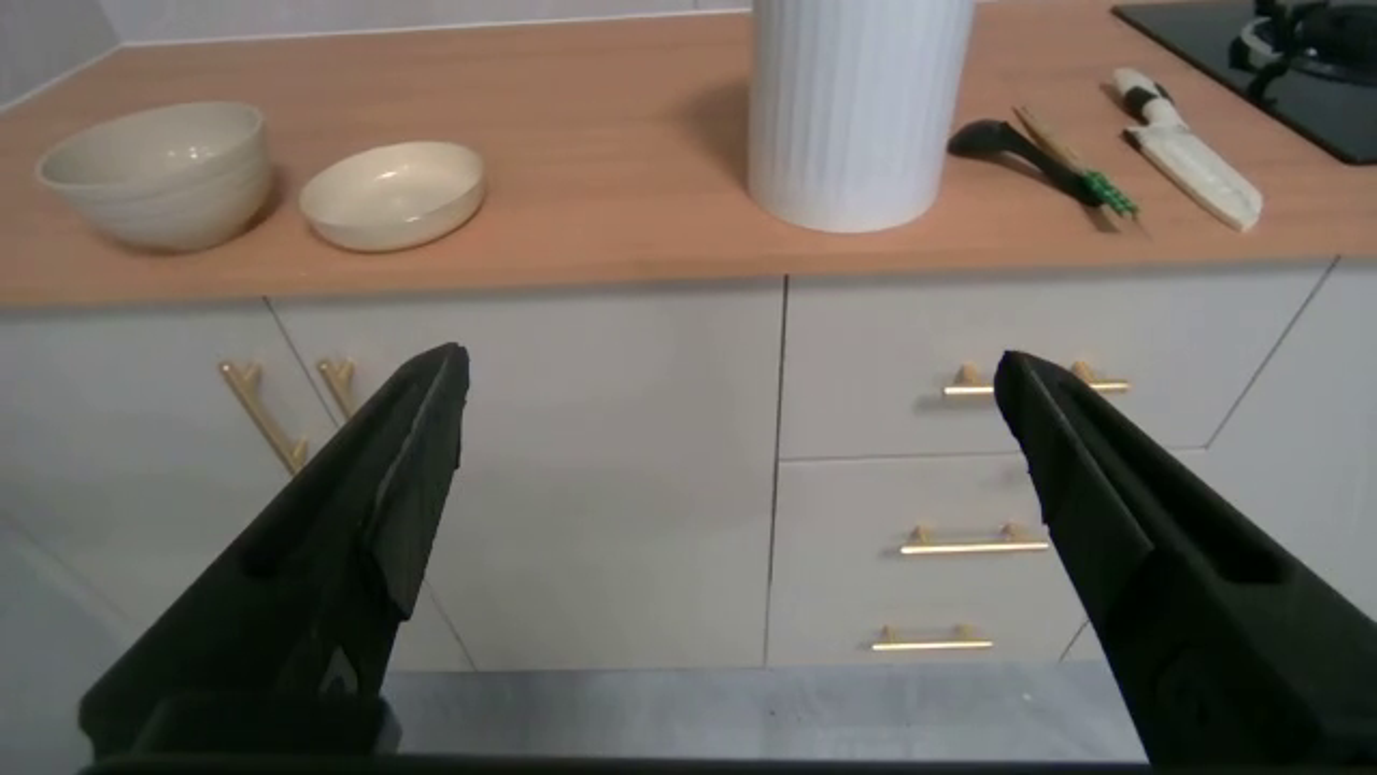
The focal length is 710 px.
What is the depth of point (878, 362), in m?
0.529
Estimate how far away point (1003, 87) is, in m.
0.628
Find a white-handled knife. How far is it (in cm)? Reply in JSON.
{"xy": [1190, 160], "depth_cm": 50.0}
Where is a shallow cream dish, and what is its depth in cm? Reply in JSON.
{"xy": [394, 192], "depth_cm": 52.7}
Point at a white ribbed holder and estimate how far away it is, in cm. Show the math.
Location: (855, 108)
Edge pixels: (749, 116), (952, 116)
Size in the image = 952 - 749 = 203 px
True size: about 12.5 cm
Depth = focal length * true size / size in the image = 710 * 12.5 / 203 = 43.7 cm
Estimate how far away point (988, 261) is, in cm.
45.3
